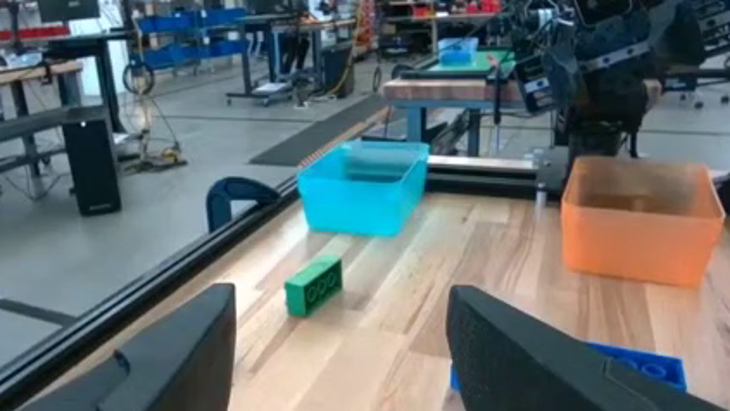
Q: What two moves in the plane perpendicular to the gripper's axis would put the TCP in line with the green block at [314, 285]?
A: 0.1 cm to the right, 17.2 cm down
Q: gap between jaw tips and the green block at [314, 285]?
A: 38.9 cm
